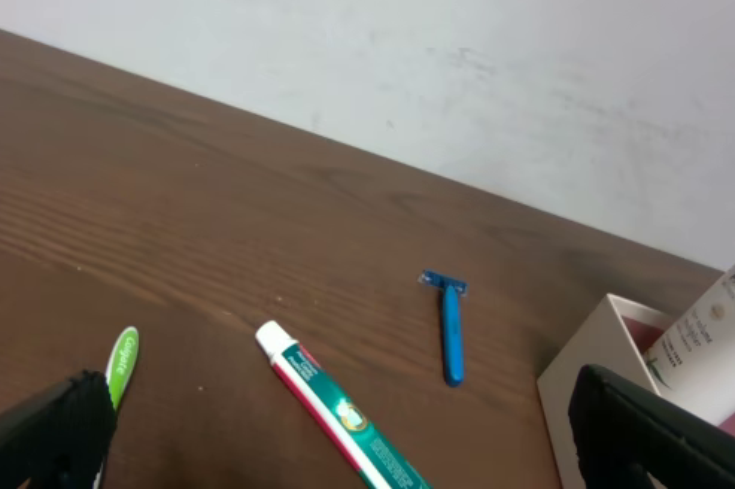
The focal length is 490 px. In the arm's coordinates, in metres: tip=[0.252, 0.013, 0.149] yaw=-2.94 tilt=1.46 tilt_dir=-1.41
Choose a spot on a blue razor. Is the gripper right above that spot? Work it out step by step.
Blue razor: at (453, 286)
Where the gripper would land: below the picture
Gap right in the picture ≈ 0.155 m
Gap up in the picture ≈ 0.248 m
Picture right, in the arm's axes = (cos(yaw), sin(yaw)) = (cos(-2.94), sin(-2.94)) = (-0.980, -0.200)
Picture up, in the arm's axes = (-sin(yaw), cos(yaw)) = (0.200, -0.980)
Move = gap right × picture right + gap up × picture up = 0.155 × (-0.980, -0.200) + 0.248 × (0.200, -0.980) = (-0.102, -0.274) m
New position = tip + move = (0.252, 0.013) + (-0.102, -0.274) = (0.150, -0.261) m
Distance to move = √((-0.102)² + (-0.274)²) = 0.292 m
Lined up (within 0.02 m)? 0.292 ≥ 0.02, so no
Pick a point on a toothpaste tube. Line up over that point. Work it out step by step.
Toothpaste tube: at (371, 453)
Where the gripper would land: below the picture
Gap right in the picture ≈ 0.071 m
Gap up in the picture ≈ 0.086 m
Picture right, in the arm's axes = (cos(yaw), sin(yaw)) = (cos(-2.94), sin(-2.94)) = (-0.980, -0.200)
Picture up, in the arm's axes = (-sin(yaw), cos(yaw)) = (0.200, -0.980)
Move = gap right × picture right + gap up × picture up = 0.071 × (-0.980, -0.200) + 0.086 × (0.200, -0.980) = (-0.052, -0.098) m
New position = tip + move = (0.252, 0.013) + (-0.052, -0.098) = (0.200, -0.085) m
Distance to move = √((-0.052)² + (-0.098)²) = 0.111 m
Lined up already (within 0.02 m)? 0.111 ≥ 0.02, so no
